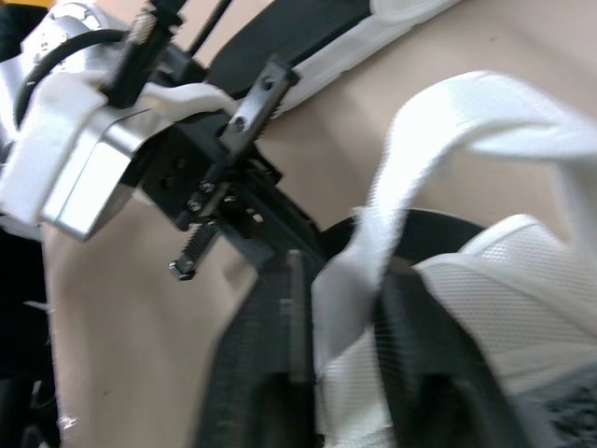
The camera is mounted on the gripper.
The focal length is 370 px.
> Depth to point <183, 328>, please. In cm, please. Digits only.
22.5
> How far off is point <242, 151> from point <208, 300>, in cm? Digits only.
11.2
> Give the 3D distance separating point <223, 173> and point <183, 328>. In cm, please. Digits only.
12.4
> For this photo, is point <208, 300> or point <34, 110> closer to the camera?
point <34, 110>
